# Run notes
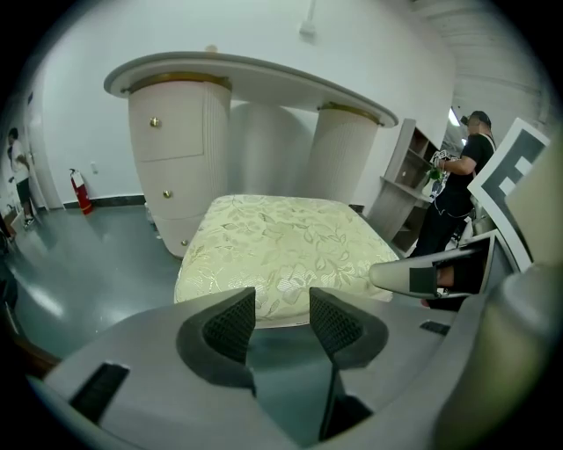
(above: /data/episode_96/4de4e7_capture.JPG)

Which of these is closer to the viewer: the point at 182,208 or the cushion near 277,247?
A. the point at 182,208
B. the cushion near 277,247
B

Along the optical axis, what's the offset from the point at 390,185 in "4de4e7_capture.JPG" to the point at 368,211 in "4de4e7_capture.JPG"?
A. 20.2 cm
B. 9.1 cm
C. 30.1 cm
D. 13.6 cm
C

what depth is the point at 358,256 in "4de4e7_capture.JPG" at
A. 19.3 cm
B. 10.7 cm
A

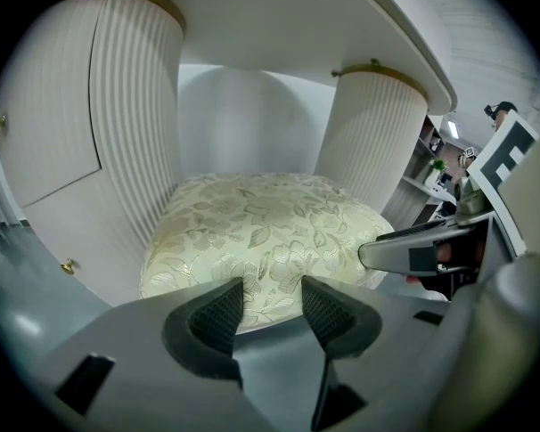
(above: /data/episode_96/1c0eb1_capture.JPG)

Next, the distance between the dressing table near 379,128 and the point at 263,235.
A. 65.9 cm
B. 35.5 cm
B

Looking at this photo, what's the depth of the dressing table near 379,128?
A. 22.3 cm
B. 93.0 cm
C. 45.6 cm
A

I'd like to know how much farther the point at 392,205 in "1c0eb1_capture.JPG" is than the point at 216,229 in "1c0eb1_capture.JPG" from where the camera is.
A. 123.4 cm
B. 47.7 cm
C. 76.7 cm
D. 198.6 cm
C

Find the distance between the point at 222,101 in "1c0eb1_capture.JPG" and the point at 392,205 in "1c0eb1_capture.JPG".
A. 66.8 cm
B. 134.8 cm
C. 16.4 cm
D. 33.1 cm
B

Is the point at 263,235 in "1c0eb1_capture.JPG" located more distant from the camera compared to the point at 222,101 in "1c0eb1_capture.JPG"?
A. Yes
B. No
B

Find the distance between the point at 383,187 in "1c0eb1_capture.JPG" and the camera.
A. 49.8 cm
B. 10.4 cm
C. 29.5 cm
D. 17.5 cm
C

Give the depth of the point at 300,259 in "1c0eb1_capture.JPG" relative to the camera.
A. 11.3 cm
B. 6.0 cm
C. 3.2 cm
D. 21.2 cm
A

